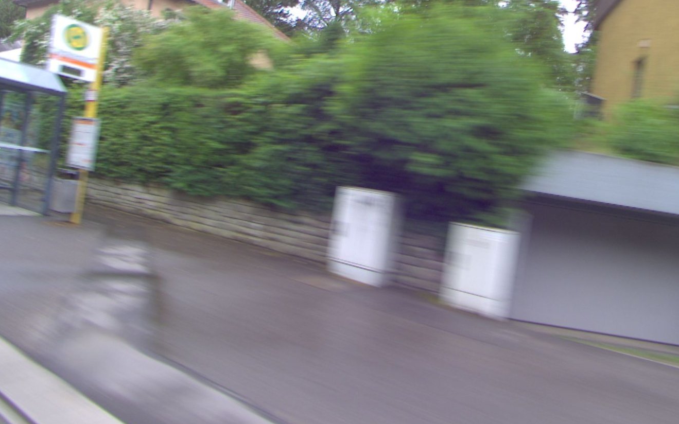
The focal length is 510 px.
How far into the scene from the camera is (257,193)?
29.5ft

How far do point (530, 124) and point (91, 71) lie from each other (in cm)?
757

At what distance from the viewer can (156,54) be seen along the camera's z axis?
1172cm

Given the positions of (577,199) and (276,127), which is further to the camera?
(276,127)

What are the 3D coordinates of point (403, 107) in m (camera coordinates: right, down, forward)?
(0.81, -1.27, 6.34)

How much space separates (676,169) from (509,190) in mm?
3589

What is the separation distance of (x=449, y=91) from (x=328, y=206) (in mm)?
2992

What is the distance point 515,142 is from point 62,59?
763cm

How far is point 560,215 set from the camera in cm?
920

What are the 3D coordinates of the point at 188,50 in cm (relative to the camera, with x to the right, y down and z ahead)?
(-336, -349, 1161)

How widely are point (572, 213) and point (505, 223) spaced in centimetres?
359

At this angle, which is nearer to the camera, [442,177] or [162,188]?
[442,177]

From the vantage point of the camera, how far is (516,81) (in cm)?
601

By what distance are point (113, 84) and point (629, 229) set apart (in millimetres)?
13068

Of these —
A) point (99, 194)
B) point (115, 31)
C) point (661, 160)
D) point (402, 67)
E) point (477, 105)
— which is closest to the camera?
point (477, 105)

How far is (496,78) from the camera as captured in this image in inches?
239

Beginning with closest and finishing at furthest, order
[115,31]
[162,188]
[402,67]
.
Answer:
1. [402,67]
2. [162,188]
3. [115,31]

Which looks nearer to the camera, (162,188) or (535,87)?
(535,87)

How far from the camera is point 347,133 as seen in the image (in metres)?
8.02

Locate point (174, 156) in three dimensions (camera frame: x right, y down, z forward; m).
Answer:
(-3.30, -1.09, 10.58)

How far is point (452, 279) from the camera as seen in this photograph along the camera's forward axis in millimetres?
6640

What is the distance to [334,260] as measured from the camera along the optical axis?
765 cm

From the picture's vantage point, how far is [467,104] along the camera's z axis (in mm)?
5980
